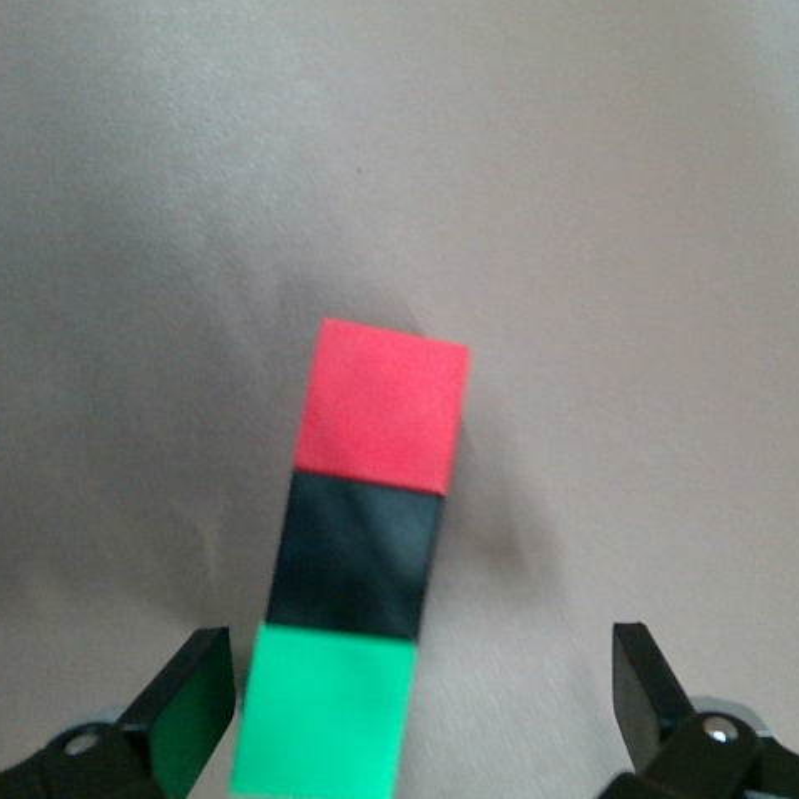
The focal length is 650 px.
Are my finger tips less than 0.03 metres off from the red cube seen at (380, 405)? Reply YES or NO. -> NO
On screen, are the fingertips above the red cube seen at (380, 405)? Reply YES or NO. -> NO
